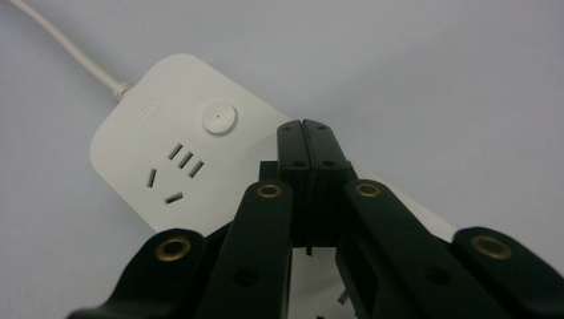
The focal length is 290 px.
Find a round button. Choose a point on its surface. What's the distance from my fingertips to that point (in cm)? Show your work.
Where the fingertips would meet: pixel (307, 164), depth ~ 11.2 cm
Round button: pixel (220, 116), depth ~ 11.8 cm
Forward = object depth - fingertip depth = 11.8 - 11.2 = 0.6 cm
Right of the fingertips ~ -3.5 cm
Down from the fingertips ~ -2.0 cm
Total distance = sqrt(forward**2 + right**2 + down**2) = sqrt(0.6**2 + (-3.5)**2 + (-2.0)**2) = 4.1 cm
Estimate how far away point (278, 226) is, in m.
0.063
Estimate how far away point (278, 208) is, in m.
0.070
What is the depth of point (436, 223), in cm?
9.3
